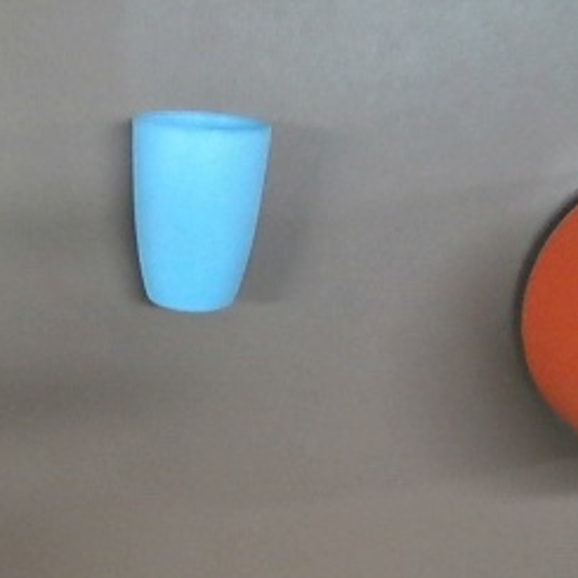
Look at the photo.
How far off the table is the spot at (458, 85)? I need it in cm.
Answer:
0.0
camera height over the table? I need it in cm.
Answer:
56.6
